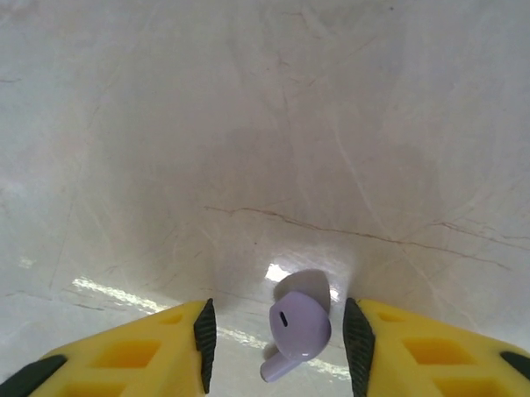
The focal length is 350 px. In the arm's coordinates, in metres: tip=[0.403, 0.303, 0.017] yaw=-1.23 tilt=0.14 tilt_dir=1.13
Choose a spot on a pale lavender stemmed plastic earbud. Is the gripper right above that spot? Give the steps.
Pale lavender stemmed plastic earbud: pixel (300, 324)
Spot straight below the gripper: (279, 317)
Gap right in the picture ≈ 0.005 m
Gap up in the picture ≈ 0.003 m
Picture right, in the arm's axes = (cos(yaw), sin(yaw)) = (cos(-1.23), sin(-1.23)) = (0.334, -0.942)
Picture up, in the arm's axes = (-sin(yaw), cos(yaw)) = (0.942, 0.334)
Move = gap right × picture right + gap up × picture up = 0.005 × (0.334, -0.942) + 0.003 × (0.942, 0.334) = (0.004, -0.004) m
Target = tip + move = (0.403, 0.303) + (0.004, -0.004) = (0.407, 0.299) m
Distance to move = √(0.004² + (-0.004)²) = 0.006 m
Lined up (within 0.02 m)? 0.006 < 0.02, so yes
